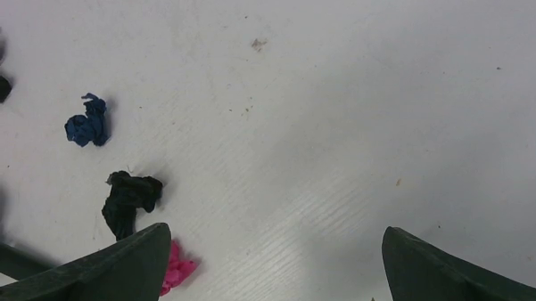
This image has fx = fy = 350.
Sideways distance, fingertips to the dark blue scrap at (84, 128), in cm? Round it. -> 16 centimeters to the left
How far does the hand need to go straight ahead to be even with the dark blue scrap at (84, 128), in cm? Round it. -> 14 centimeters
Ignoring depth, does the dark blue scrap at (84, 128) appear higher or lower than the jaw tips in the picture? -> higher
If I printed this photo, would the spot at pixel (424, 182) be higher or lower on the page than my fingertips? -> higher
